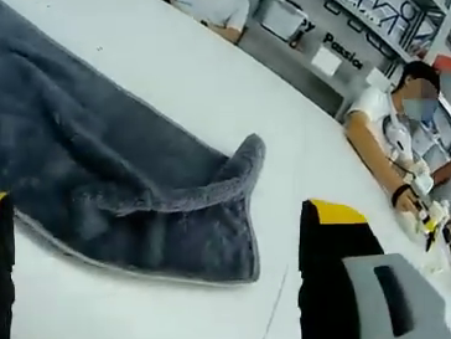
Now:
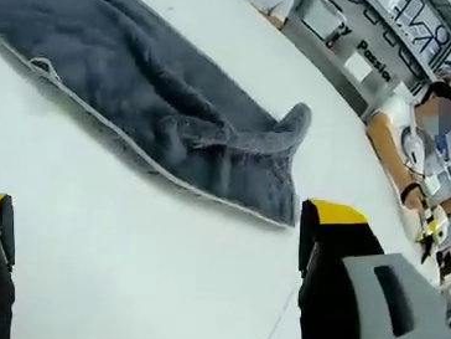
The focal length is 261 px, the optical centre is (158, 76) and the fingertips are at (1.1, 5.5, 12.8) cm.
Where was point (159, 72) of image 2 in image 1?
[70, 136]
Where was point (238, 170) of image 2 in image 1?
[176, 231]
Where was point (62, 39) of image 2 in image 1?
out of view
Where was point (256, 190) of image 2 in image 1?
[201, 250]
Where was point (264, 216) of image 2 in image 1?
[211, 281]
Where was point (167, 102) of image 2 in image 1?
[84, 168]
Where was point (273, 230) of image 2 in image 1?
[227, 290]
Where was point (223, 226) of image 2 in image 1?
[161, 298]
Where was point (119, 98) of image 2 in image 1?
[28, 175]
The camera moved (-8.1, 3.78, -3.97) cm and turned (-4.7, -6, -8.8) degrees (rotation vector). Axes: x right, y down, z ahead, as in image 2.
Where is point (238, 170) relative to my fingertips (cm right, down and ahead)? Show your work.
In image 1: (176, 231)
Lens distortion: too large to triangulate
Estimated depth ≈ 31.2 cm
Right of the camera ≈ 10.4 cm
Down from the camera ≈ 12.2 cm
From the fingertips = (right, down, depth) - fingertips = (10.4, 12.2, 31.2) - (1.1, 5.5, 12.8) = (9.3, 6.7, 18.4) cm
Is that point where the fingertips would close? no
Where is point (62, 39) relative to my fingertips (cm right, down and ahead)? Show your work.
In image 1: out of view, so can't triangulate
Estimated depth ≈ 32.9 cm
Right of the camera ≈ -12.7 cm
Down from the camera ≈ -4.9 cm
From the fingertips = (right, down, depth) - fingertips = (-12.7, -4.9, 32.9) - (1.1, 5.5, 12.8) = (-13.8, -10.4, 20.1) cm
Is that point where the fingertips would close? no
